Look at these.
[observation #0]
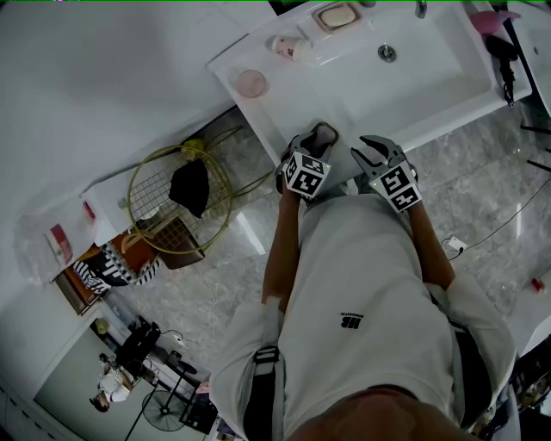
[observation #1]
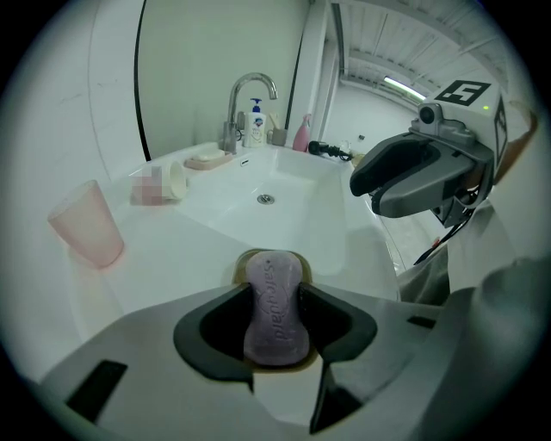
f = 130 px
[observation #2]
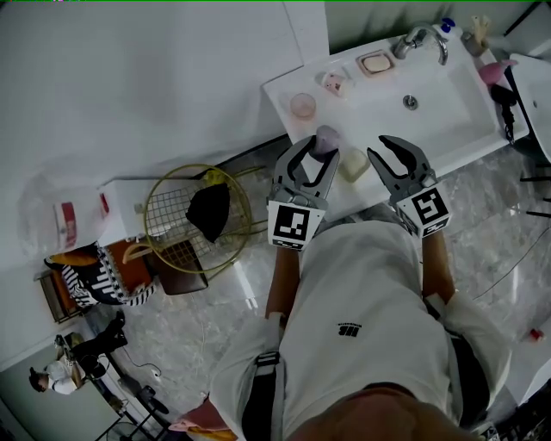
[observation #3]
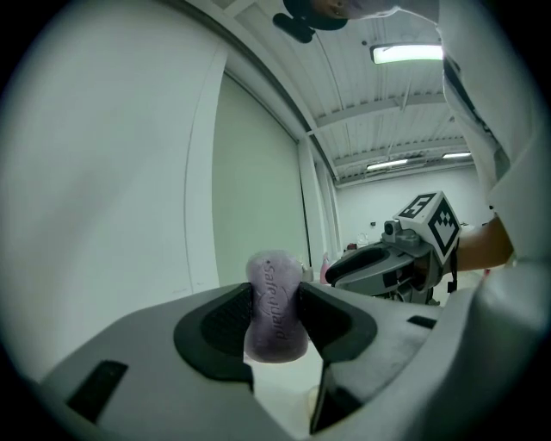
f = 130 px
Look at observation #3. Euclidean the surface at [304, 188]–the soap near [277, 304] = 196 cm
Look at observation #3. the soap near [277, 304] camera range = 9 cm
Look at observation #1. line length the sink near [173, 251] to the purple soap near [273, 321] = 15 cm
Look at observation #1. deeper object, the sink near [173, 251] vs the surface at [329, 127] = the surface at [329, 127]
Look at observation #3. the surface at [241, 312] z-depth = 8 cm
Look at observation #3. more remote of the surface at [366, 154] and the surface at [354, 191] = the surface at [354, 191]
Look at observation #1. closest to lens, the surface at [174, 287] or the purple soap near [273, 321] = the purple soap near [273, 321]
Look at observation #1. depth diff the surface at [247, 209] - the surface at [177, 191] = 22 cm
